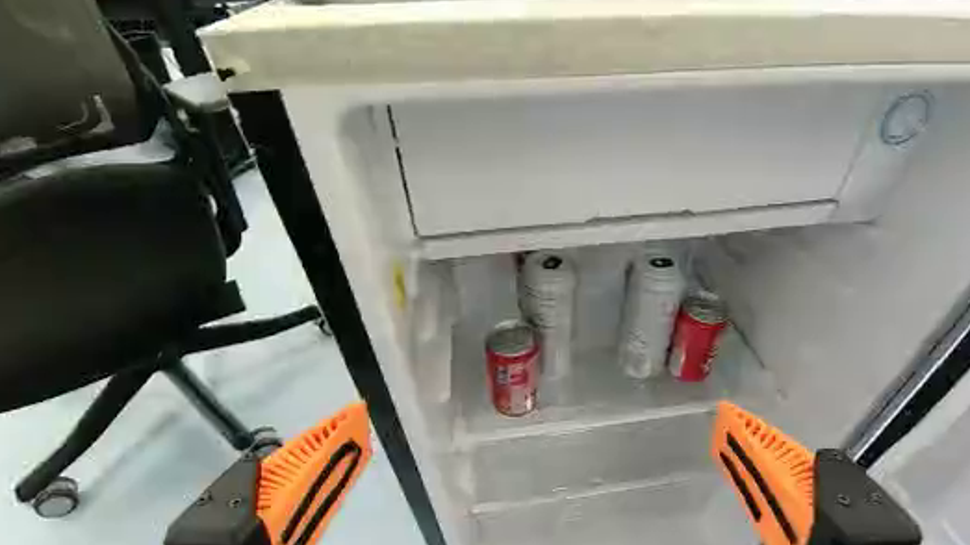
Judging by the image, how wide do you think the tall slim cans at x=651, y=317 is? Measure in inches.
2.1

Judging by the image, how wide do you think the short metal cans at x=510, y=369 is? Measure in inches.
2.2

longest dimension the short metal cans at x=510, y=369
Measure in inches.
4.4

How far off is the short metal cans at x=510, y=369 from whoever took this picture? Measure in inches.
18.1

Distance, the tall slim cans at x=651, y=317 to the short metal cans at x=510, y=369? Measure in inches.
6.5

Which object lies further away from the lens, the tall slim cans at x=651, y=317 or the boxy fridge at x=674, y=34?
tall slim cans

